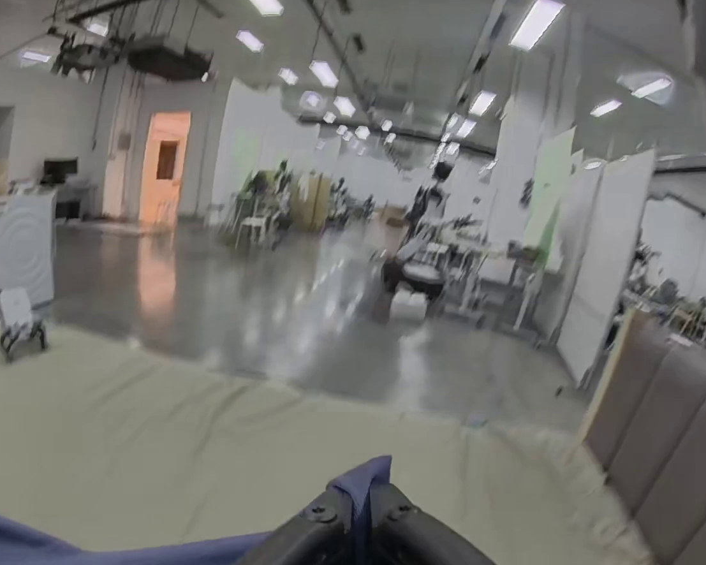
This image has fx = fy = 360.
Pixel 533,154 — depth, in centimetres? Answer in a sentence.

Along the camera's viewing axis, pixel 533,154 is 508.3 cm out.

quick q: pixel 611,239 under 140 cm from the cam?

No.

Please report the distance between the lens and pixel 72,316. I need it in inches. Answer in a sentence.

Looking through the camera, pixel 72,316 is about 83.5 in away.

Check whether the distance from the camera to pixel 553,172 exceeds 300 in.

No.

